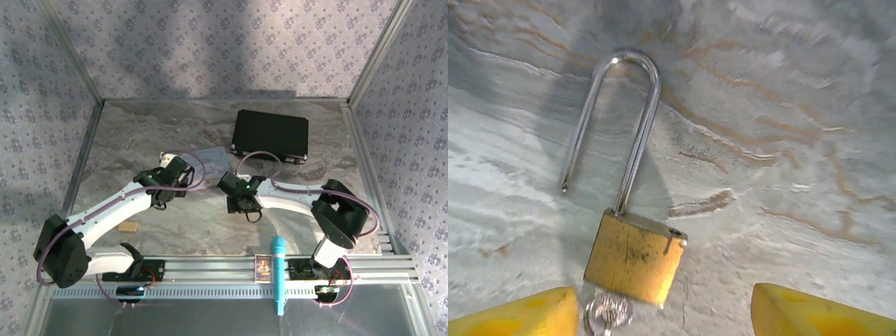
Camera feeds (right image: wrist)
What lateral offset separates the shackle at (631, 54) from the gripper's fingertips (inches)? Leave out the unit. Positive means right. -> -0.4
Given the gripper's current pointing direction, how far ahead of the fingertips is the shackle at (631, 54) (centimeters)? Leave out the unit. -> 4.2
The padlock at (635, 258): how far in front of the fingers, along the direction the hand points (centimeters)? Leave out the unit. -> 1.0
